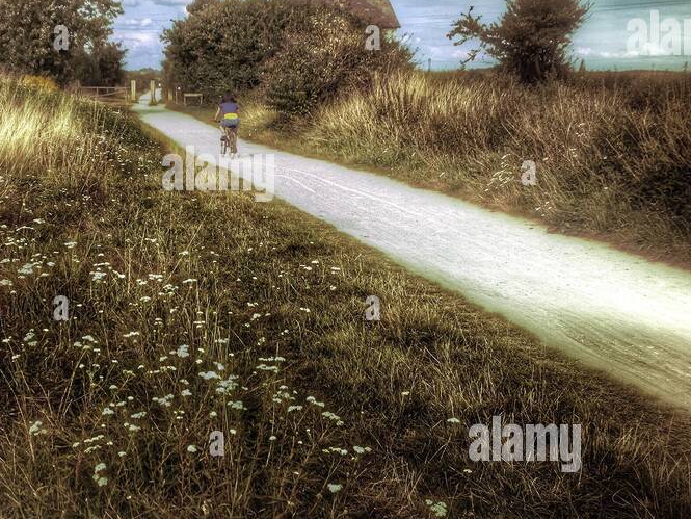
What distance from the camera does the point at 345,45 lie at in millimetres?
20135

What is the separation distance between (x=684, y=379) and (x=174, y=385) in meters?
3.34

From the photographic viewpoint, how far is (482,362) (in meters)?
4.93

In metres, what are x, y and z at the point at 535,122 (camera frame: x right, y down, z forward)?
(3.26, -2.45, 12.55)

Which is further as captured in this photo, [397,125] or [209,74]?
[209,74]

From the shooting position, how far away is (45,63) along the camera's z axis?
34394 mm

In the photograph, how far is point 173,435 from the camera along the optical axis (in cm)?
361

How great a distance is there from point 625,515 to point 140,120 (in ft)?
80.7

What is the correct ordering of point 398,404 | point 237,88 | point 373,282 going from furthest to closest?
point 237,88 > point 373,282 > point 398,404

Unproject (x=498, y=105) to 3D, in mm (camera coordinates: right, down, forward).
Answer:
(3046, -3192, 14485)

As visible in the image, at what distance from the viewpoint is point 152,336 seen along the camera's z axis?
4833 mm

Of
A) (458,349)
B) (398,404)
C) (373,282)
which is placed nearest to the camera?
(398,404)

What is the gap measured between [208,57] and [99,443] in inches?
1245

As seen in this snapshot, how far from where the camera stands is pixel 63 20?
34059 mm

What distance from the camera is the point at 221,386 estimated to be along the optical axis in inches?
161

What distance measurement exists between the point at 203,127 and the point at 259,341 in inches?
855

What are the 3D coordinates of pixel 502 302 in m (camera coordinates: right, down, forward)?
(1.33, 0.36, 6.28)

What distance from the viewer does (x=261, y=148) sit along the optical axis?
60.6 feet

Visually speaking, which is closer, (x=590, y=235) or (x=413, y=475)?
(x=413, y=475)

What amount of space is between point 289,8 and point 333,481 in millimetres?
30269

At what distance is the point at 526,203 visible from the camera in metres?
10.2

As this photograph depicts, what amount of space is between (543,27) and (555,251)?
19.6 metres

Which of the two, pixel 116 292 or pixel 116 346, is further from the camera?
pixel 116 292
